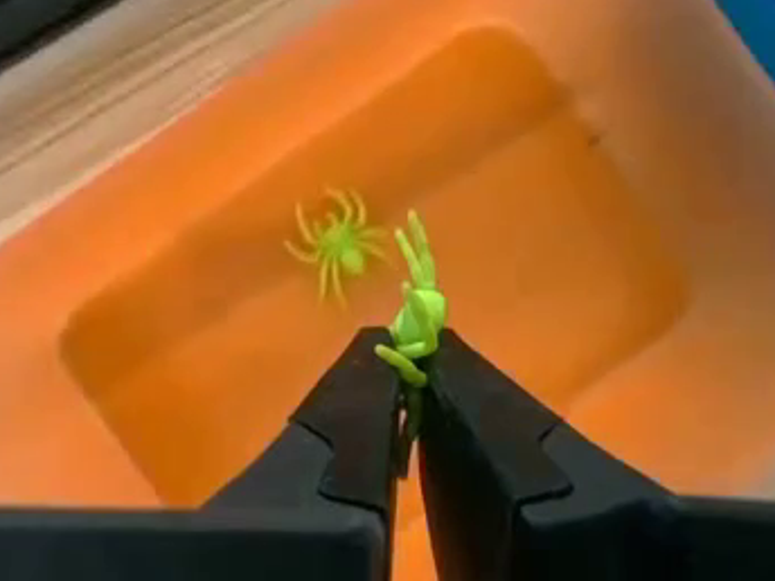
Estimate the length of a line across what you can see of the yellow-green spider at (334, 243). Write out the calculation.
True size ≈ 2.1 cm
Endpoints: (307, 262), (367, 221)
Apparent size = √((367 − 307)² + (262 − 221)²) = 73 px
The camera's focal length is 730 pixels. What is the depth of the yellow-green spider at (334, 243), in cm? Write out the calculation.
Depth = focal length × true size / apparent size = 730 × 2.1 / 73 = 21.0 cm
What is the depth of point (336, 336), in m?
0.212
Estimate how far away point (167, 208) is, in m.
0.210
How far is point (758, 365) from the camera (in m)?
0.215
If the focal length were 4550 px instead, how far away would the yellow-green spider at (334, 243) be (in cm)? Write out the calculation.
Depth = focal length × true size / apparent size = 4550 × 2.1 / 73 = 130.9 cm
